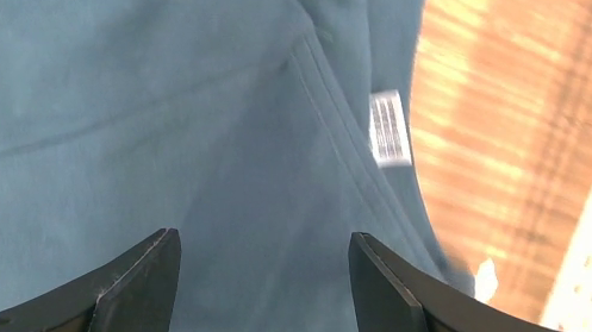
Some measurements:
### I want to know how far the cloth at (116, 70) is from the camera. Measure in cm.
Around 15.7 cm.

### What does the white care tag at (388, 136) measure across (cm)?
Around 1.4 cm.

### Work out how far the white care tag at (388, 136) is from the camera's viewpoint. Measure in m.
Around 0.172 m.

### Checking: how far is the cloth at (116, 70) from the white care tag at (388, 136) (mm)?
Around 99 mm.

